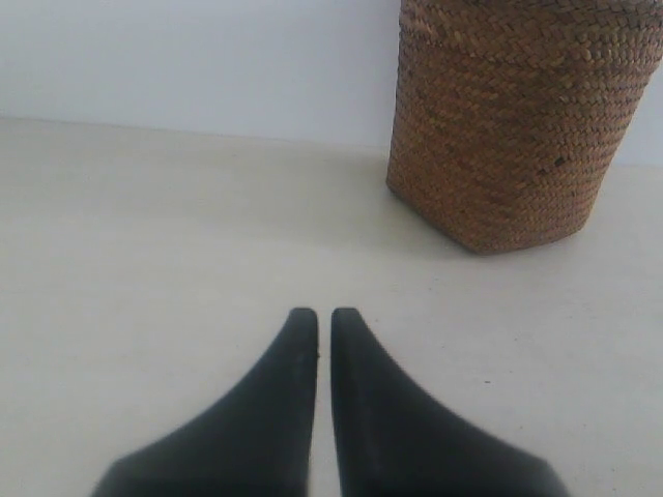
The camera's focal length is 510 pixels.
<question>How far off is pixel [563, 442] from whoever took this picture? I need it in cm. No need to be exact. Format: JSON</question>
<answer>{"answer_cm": 33}</answer>
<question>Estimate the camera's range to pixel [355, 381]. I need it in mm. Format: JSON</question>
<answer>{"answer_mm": 77}</answer>
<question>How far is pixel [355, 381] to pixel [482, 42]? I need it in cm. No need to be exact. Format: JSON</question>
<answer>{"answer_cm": 38}</answer>
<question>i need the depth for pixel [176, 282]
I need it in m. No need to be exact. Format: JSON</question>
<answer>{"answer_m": 0.42}</answer>
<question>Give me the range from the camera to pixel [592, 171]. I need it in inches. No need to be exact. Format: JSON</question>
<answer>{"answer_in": 18}</answer>
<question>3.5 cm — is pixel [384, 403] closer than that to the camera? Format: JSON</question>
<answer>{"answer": false}</answer>
